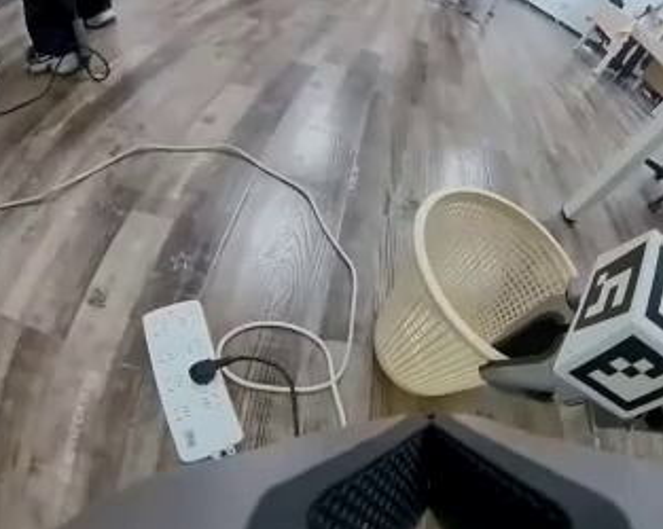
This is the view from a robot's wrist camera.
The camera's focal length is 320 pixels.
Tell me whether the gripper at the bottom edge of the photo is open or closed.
It looks closed, with the tips of its jaws together.
Please tell me the depth of point (170, 362) as seen from the camera. Reply in plain English.
About 46.0 cm.
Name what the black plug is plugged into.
The white power strip
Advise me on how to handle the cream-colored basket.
Grip it by its rim with one finger inside and one outside, without squeezing so hard that the thin mesh bends.
What is the distance between the camera and the wastebasket at (471, 288)? Reply in plain English.
The depth is 46.4 cm.
Distance from camera to point (325, 172): does it exceed 100 cm? (yes/no)
no
Distance to point (560, 227) exceeds distance to point (174, 424) by how much? Reply in plain English.
About 38.2 cm.
